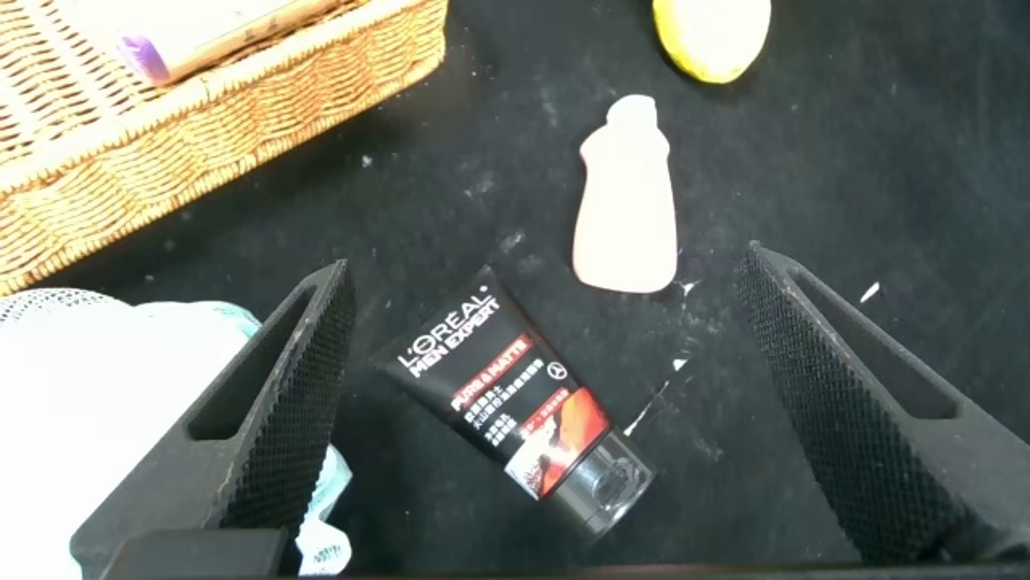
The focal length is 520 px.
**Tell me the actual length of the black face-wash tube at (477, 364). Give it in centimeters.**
12.2 centimeters

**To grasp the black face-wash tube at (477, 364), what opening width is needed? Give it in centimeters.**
5.1 centimeters

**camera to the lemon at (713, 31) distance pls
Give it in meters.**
0.310 meters

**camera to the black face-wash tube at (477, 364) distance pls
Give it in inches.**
9.4 inches

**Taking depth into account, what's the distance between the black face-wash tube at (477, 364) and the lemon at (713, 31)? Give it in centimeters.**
24.5 centimeters

